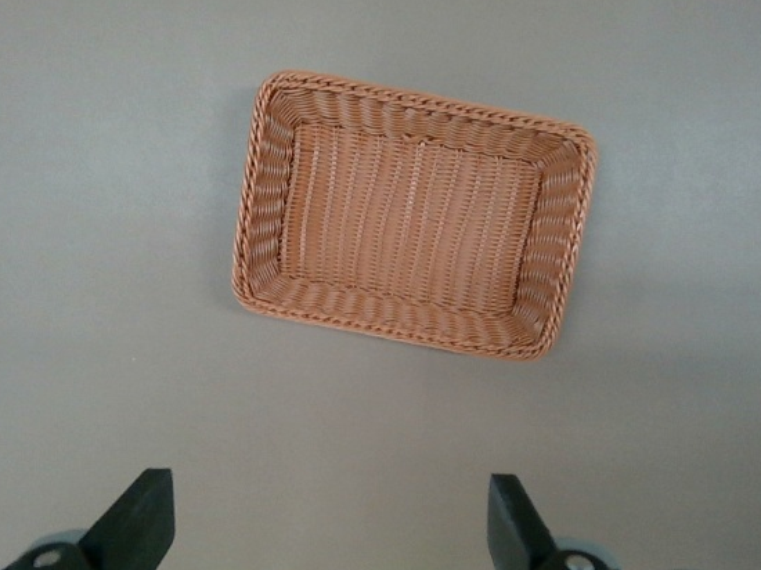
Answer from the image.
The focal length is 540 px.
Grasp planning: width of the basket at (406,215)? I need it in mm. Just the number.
341

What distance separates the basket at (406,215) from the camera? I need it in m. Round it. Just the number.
0.60

